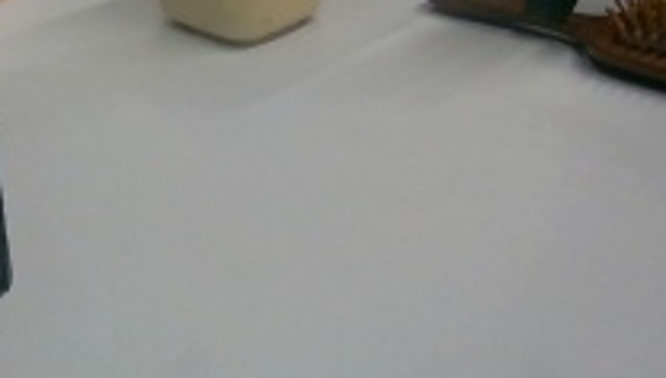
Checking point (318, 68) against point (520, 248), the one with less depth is point (520, 248).
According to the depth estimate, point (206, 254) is 9.7 inches from the camera.
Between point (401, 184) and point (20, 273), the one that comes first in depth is point (20, 273).
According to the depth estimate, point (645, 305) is 9.4 inches from the camera.
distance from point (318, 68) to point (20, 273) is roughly 7.8 inches
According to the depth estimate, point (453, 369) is 8.3 inches from the camera.
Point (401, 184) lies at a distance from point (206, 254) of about 3.5 inches.
